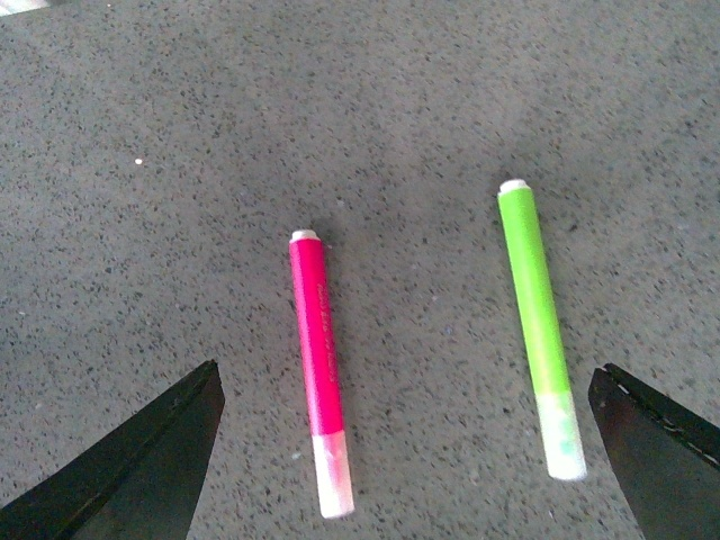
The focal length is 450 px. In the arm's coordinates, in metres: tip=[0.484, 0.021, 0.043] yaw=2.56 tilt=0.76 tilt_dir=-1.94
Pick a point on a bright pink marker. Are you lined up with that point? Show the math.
Bright pink marker: at (306, 246)
Where the gripper would land if it went straight down: (422, 375)
Offset right in the image ~ -0.053 m
Offset up in the image ~ 0.059 m
Image right, in the arm's axes = (cos(yaw), sin(yaw)) = (cos(2.56), sin(2.56)) = (-0.836, 0.549)
Image up, in the arm's axes = (-sin(yaw), cos(yaw)) = (-0.549, -0.836)
Move = offset right * image right + offset up * image up = -0.053 * (-0.836, 0.549) + 0.059 * (-0.549, -0.836) = (0.012, -0.078) m
New position = tip + move = (0.484, 0.021) + (0.012, -0.078) = (0.496, -0.057) m
Length of the move = sqrt(0.012**2 + (-0.078)**2) = 0.079 m
Lined up (within 0.02 m)? 0.079 >= 0.02, so no
